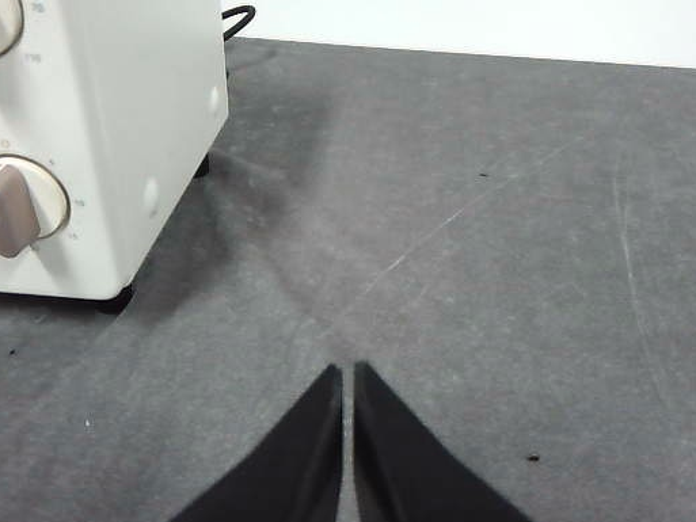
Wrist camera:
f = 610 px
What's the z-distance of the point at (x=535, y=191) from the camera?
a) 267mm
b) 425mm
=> b
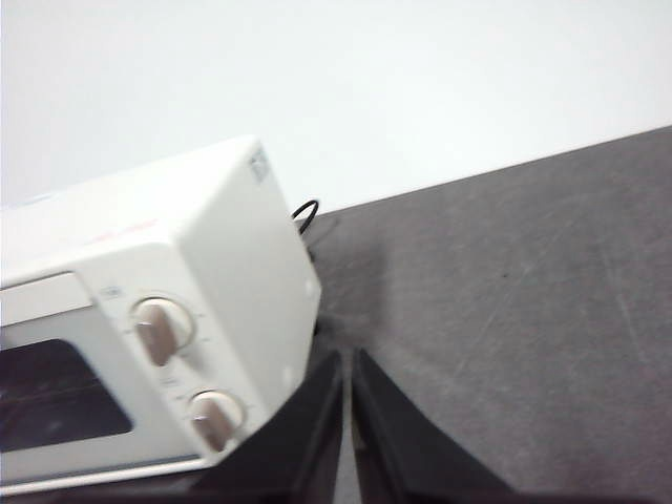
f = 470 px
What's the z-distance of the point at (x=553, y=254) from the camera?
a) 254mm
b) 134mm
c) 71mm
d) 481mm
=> d
